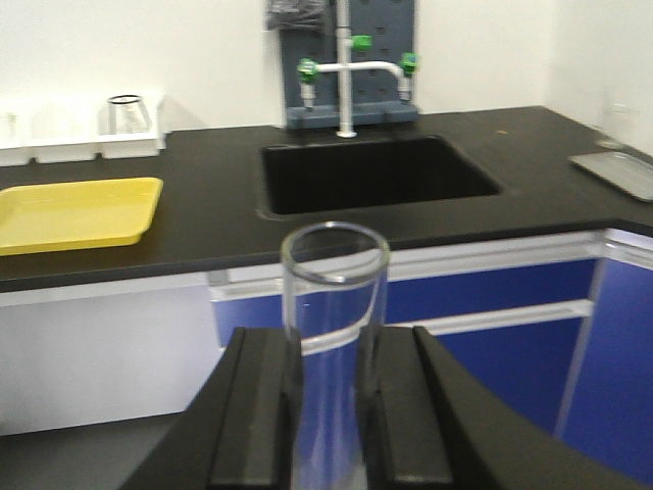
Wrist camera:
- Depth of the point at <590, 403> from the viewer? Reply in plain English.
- The point at <590, 403> lies at roughly 1190 mm from the camera.
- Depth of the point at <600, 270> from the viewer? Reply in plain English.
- The point at <600, 270> lies at roughly 1049 mm from the camera.
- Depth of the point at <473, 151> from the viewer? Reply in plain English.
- The point at <473, 151> lies at roughly 1289 mm from the camera.
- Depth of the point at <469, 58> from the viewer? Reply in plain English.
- The point at <469, 58> lies at roughly 1538 mm from the camera.
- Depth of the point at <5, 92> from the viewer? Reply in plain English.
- The point at <5, 92> lies at roughly 1371 mm from the camera.
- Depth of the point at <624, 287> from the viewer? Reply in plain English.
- The point at <624, 287> lies at roughly 1034 mm from the camera.
